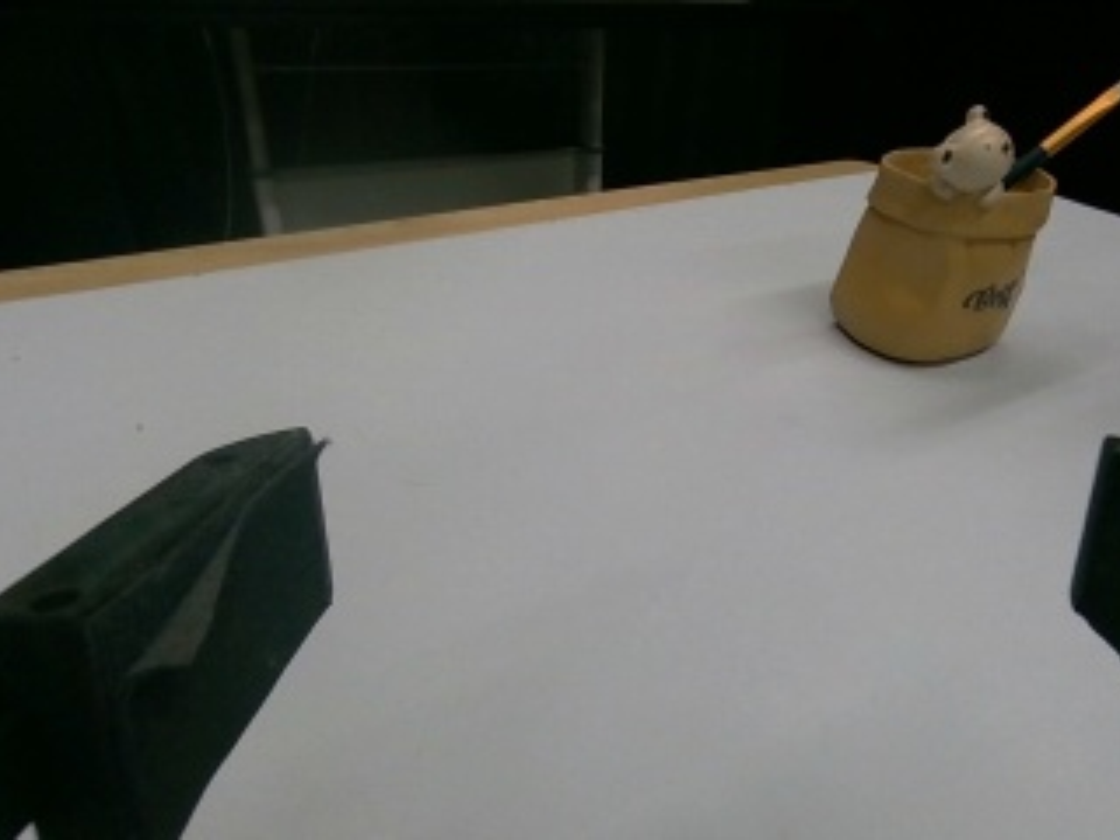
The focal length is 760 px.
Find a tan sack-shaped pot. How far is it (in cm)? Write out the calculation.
Location: (929, 285)
Edge pixels: (858, 227), (1020, 283)
Apparent size = √((1020 − 858)² + (283 − 227)²) = 171 px
True size ≈ 7.4 cm
Distance = focal length × true size ÷ apparent size = 760 × 7.4 ÷ 171 = 32.9 cm
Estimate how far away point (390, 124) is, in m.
1.66
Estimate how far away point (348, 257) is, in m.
0.41
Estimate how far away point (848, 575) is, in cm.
22.9
